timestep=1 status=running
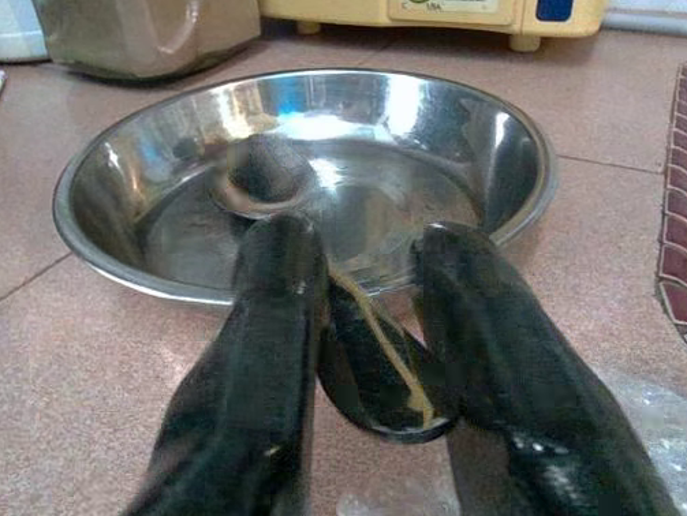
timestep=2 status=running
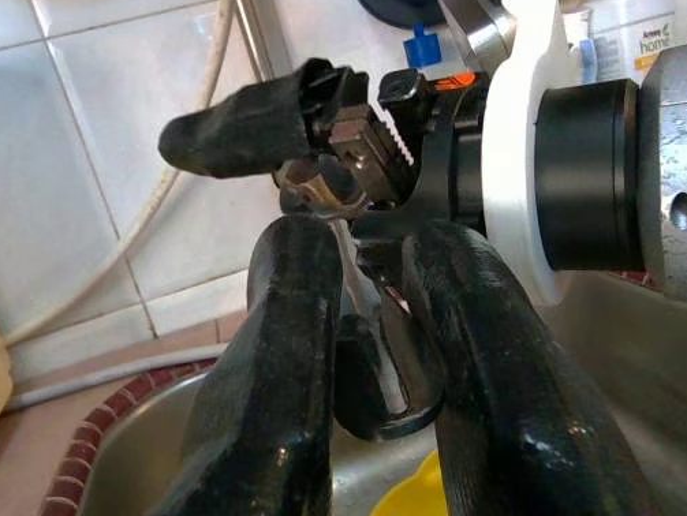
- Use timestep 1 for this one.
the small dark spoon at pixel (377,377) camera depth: 3.2 inches
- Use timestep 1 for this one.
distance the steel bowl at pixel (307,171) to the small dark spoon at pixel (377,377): 6.0 inches
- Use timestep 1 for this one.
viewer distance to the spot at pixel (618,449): 2.3 inches
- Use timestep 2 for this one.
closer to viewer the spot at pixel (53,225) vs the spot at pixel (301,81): the spot at pixel (301,81)
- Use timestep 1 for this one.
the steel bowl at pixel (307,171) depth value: 8.8 inches
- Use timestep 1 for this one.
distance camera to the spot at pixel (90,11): 12.1 inches
